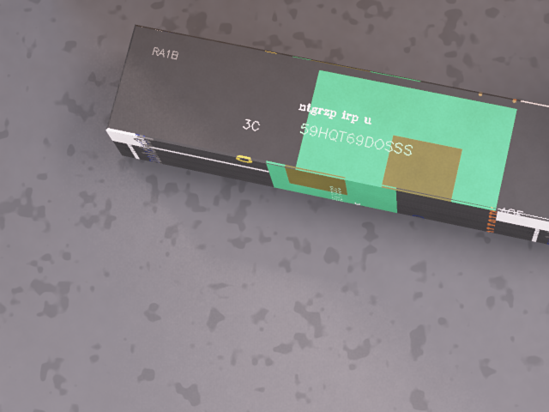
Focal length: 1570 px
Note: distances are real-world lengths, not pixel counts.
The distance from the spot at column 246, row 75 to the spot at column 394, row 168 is 67 mm.
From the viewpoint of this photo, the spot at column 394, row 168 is 583 mm away.
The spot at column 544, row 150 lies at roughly 580 mm from the camera.
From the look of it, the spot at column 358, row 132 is 588 mm from the camera.
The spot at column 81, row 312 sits 616 mm from the camera.
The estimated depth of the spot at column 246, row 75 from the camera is 597 mm.
